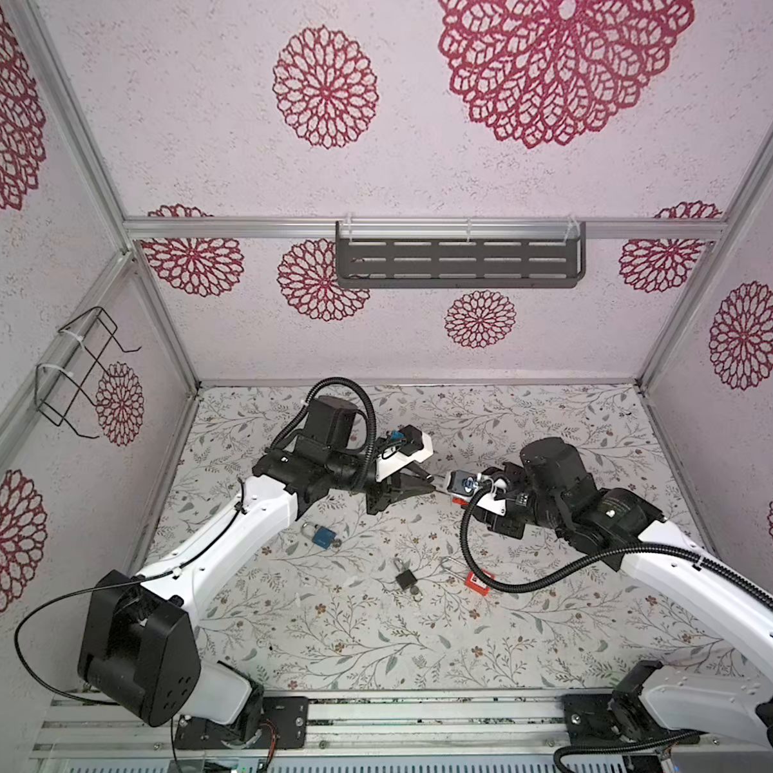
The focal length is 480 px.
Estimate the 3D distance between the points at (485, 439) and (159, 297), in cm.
79.9
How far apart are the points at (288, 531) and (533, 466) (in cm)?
57.2
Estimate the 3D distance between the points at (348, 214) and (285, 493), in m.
0.609
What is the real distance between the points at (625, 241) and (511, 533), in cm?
69.4
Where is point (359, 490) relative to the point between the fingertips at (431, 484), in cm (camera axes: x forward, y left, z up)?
-6.0, 10.7, -0.1
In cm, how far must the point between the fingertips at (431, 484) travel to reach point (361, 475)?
12.8
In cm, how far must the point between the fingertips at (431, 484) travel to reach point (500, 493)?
13.3
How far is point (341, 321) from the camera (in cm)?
113.8
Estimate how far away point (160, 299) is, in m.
1.060
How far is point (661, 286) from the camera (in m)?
1.077
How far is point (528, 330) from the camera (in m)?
1.172
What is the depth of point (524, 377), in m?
1.275
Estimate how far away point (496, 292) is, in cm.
108.9
